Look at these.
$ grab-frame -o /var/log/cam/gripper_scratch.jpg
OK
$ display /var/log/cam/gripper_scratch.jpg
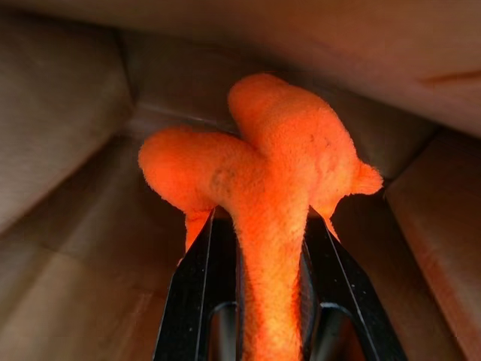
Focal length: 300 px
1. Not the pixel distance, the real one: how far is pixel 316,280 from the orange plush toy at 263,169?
0.028 m.
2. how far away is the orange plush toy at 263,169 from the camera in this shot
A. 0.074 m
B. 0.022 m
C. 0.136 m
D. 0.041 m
A
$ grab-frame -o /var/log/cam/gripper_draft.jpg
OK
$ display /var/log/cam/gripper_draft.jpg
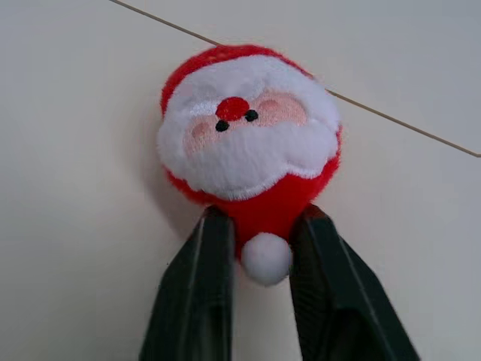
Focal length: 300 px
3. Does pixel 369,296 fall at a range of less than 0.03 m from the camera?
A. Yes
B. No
B
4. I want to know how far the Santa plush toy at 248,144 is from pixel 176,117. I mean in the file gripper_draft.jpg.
0.028 m.
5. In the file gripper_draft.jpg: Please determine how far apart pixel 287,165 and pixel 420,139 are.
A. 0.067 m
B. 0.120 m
B
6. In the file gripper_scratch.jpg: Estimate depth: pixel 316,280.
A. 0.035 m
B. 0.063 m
B
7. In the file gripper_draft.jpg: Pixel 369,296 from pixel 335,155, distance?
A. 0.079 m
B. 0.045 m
B
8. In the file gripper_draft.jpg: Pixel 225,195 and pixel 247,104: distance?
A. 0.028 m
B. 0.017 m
A
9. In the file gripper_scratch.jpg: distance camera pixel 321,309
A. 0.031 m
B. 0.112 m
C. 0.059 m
C
